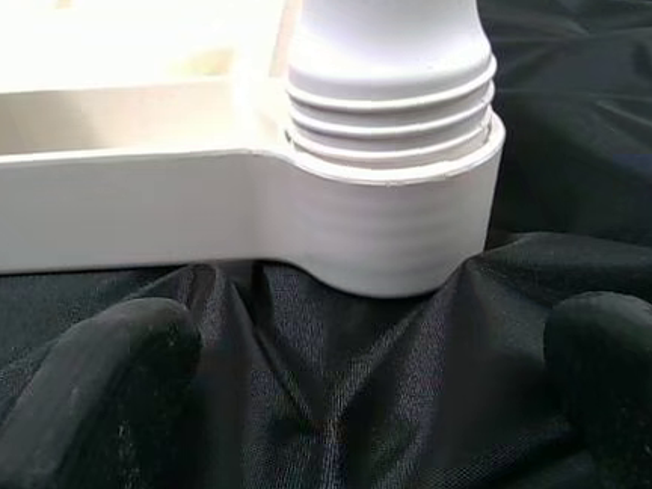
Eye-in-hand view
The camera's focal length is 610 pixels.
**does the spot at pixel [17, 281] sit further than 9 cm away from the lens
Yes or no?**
Yes

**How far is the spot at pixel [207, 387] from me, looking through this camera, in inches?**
4.3 in

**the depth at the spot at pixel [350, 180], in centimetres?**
11.9 cm

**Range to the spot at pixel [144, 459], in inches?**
3.0 in

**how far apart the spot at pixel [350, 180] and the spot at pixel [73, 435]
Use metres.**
0.073 m

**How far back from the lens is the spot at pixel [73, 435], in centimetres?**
6.0 cm

